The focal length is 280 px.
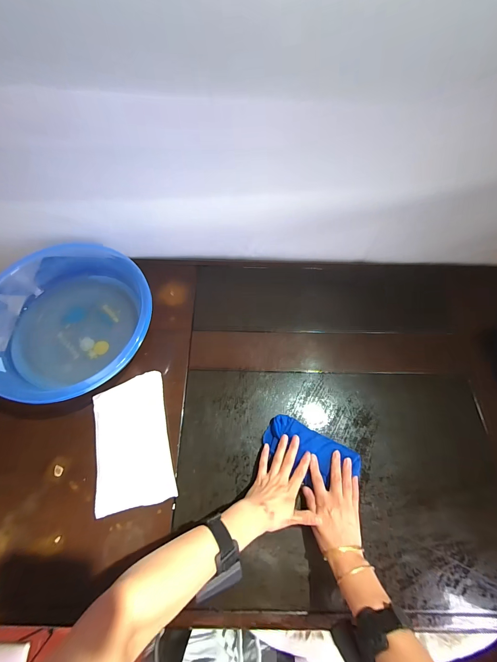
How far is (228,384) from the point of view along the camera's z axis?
0.58 m

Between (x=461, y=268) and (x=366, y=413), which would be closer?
(x=366, y=413)

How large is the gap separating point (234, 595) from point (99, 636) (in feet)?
0.93

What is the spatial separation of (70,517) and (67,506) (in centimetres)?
1.7

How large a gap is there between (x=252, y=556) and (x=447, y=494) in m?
0.36

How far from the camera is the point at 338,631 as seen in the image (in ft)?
1.26

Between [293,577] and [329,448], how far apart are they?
20.4cm

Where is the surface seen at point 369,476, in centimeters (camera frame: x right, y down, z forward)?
(22.0, 26.6, 53.6)

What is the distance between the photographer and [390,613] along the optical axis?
13.73 inches

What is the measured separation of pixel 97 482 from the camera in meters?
0.50

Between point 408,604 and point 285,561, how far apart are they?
0.646ft

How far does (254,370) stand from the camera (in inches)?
23.62

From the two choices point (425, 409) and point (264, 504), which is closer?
point (264, 504)

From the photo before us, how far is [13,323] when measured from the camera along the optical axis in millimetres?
553

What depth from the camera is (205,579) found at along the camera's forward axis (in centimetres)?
34.4

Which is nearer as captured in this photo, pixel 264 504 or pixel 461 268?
pixel 264 504

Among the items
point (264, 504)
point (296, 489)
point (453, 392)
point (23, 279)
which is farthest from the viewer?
point (453, 392)

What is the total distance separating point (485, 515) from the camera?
0.52 meters

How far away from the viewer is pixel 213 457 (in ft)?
1.74

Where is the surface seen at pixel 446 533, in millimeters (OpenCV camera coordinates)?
(334, 342, 503)

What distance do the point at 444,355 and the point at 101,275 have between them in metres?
0.76

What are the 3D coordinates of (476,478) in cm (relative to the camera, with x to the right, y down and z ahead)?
(41.6, 26.9, 54.2)

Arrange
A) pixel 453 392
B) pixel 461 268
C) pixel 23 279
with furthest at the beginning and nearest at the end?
pixel 461 268, pixel 453 392, pixel 23 279
